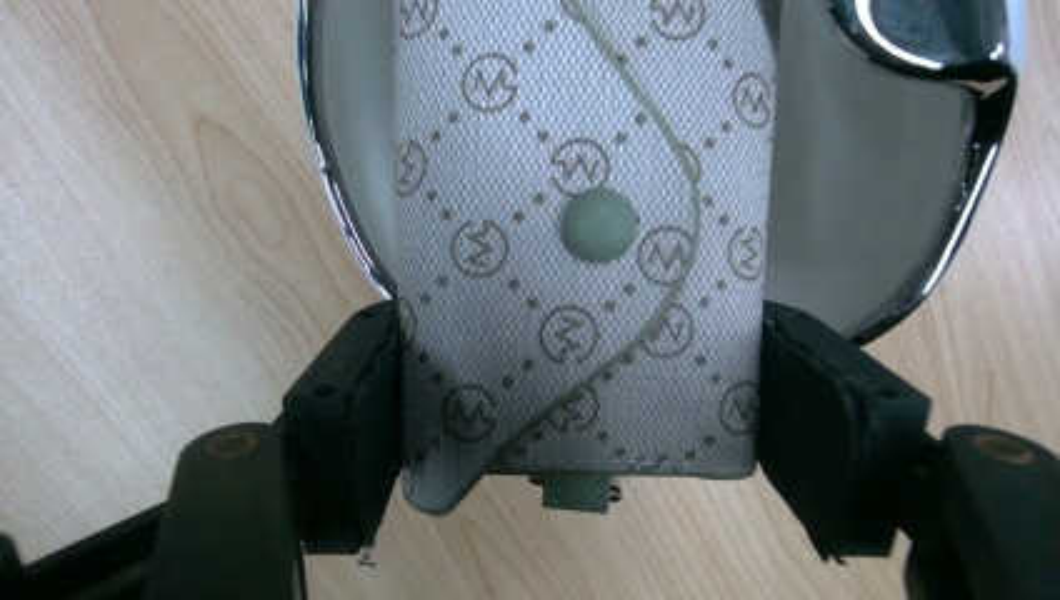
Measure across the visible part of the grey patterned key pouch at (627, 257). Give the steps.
True span ≈ 5.4 cm
Endpoints: (403, 257), (763, 257)
Span in pixels = 763 − 403 = 360 px
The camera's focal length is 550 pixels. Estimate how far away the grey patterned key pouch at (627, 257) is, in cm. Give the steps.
Depth = focal length × true span ÷ span in pixels = 550 × 5.4 ÷ 360 = 8.2 cm
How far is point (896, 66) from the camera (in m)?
0.08
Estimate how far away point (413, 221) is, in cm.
8.0
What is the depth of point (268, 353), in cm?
18.3
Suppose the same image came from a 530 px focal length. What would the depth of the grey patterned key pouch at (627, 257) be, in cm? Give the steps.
Depth = focal length × true span ÷ span in pixels = 530 × 5.4 ÷ 360 = 8.0 cm
